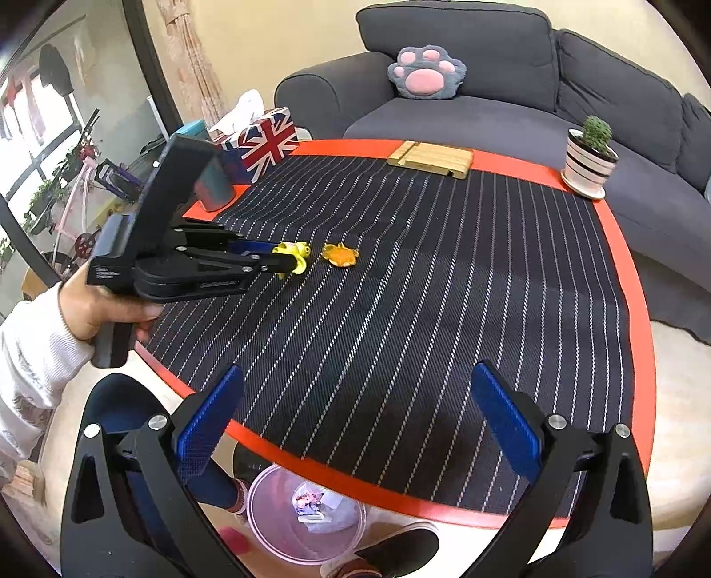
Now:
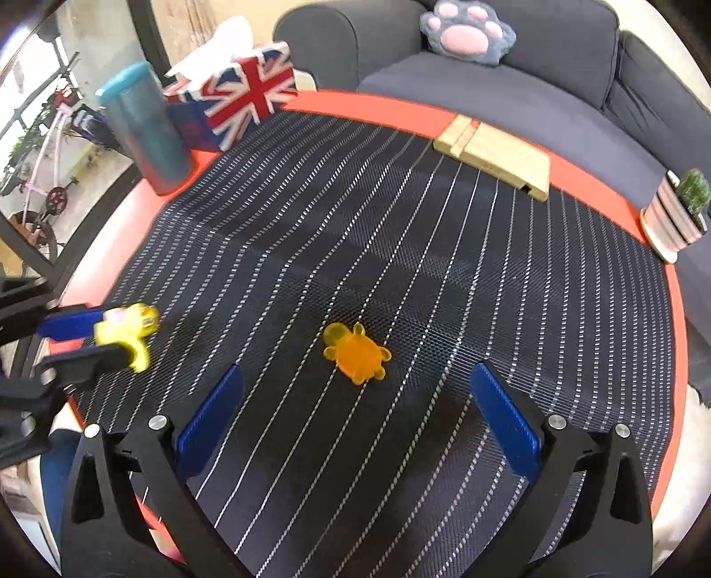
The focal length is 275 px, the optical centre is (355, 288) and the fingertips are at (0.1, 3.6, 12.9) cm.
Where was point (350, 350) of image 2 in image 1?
[336, 252]
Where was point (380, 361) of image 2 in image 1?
[353, 256]
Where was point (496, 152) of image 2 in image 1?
[428, 156]
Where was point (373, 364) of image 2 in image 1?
[349, 257]
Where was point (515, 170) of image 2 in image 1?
[441, 164]
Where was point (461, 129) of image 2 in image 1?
[407, 148]
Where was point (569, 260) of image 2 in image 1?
[482, 206]
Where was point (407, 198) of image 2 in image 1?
[369, 192]
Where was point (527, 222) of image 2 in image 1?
[449, 191]
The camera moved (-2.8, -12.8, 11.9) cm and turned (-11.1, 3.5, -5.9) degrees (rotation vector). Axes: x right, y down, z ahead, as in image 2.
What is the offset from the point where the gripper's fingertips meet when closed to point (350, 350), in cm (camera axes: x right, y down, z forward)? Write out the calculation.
Same point in image 1: (336, 252)
Lens distortion: small
Without the rotation = (336, 252) rotated by (11.1, -3.5, 5.9) degrees = (325, 193)
Parallax in y = 193 − 350 = -157 px
Pixels from centre = 193 − 288 = -95 px
Depth = (focal length × move down − pixels from centre × move ahead) ÷ parallax = (275 × (-12.8) − (-95) × 11.9) ÷ (-157) = (-3520 − (-1130.5)) ÷ (-157) = -2389.5 ÷ (-157) = 15.2 cm
Right of the camera = (x − centre x) × depth ÷ focal length = (350 − 355) × 15.2 ÷ 275 = -0.3 cm
Down from the camera = (y − centre y) × depth ÷ focal length = (350 − 288) × 15.2 ÷ 275 = 3.4 cm
Offset = (right, down, depth) − fingertips = (-0.3, 3.4, 15.2) − (0.1, 3.6, 12.9) = (-0.4, -0.2, 2.3) cm
Would the fingertips close on that exact spot? no
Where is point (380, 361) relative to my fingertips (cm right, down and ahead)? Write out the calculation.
Same point in image 1: (353, 256)
Lens distortion: small
Without the rotation = (353, 256) rotated by (11.1, -3.5, 5.9) degrees = (342, 199)
Parallax in y = 199 − 361 = -162 px
Pixels from centre = 199 − 288 = -89 px
Depth = (focal length × move down − pixels from centre × move ahead) ÷ parallax = (275 × (-12.8) − (-89) × 11.9) ÷ (-162) = (-3520 − (-1059.1)) ÷ (-162) = -2460.9 ÷ (-162) = 15.2 cm
Right of the camera ≈ 1.4 cm
Down from the camera ≈ 4.2 cm
Offset = (right, down, depth) − fingertips = (1.4, 4.2, 15.2) − (0.1, 3.6, 12.9) = (1.3, 0.6, 2.3) cm
Would the fingertips close on that exact spot? no
